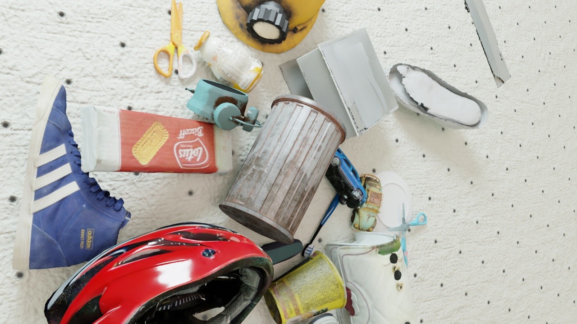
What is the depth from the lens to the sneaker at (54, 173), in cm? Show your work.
Opposite edges: (54, 78), (23, 270)
Real size across the line of sight: about 24.3 cm
Apparent size = sqrt((54 - 23)^2 + (270 - 78)^2) = 194 px
Focal length: about 410 px
Distance = focal length * real size / apparent size = 410 * 24.3 / 194 = 51.4 cm
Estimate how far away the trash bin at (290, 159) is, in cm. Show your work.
Opposite edges: (316, 102), (252, 230)
Real size across the line of sight: about 22.3 cm
Apparent size = sqrt((316 - 252)^2 + (230 - 102)^2) = 143 px
Distance = focal length * real size / apparent size = 410 * 22.3 / 143 = 63.9 cm
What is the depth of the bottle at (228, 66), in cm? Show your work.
Opposite edges: (195, 43), (259, 80)
Real size across the line of sight: about 11.5 cm
Apparent size = sqrt((259 - 195)^2 + (80 - 43)^2) = 74 px
Distance = focal length * real size / apparent size = 410 * 11.5 / 74 = 63.7 cm
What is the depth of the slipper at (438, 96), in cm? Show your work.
Opposite edges: (388, 74), (485, 122)
Real size across the line of sight: about 22.8 cm
Apparent size = sqrt((485 - 388)^2 + (122 - 74)^2) = 108 px
Distance = focal length * real size / apparent size = 410 * 22.8 / 108 = 86.6 cm
